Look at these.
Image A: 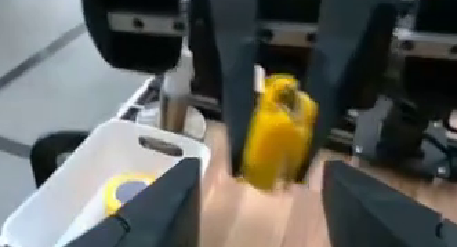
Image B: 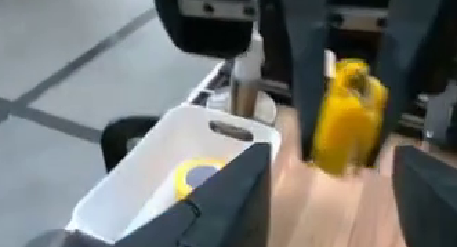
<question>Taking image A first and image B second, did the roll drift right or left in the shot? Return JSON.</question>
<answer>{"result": "right"}</answer>
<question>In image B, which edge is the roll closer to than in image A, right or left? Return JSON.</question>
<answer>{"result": "right"}</answer>
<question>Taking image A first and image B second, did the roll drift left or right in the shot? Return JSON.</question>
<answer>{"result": "right"}</answer>
